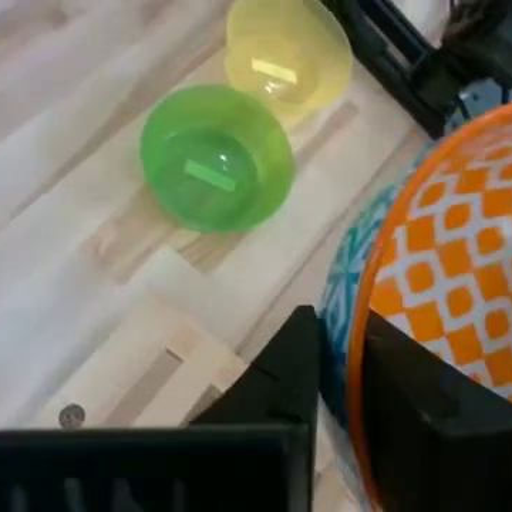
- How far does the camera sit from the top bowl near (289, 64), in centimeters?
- Its depth is about 43 centimeters.
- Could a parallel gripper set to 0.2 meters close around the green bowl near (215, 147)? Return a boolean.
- true
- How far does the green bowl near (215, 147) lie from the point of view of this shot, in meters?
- 0.40 meters.
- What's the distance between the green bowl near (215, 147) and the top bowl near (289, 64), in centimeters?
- I'd say 11 centimeters.
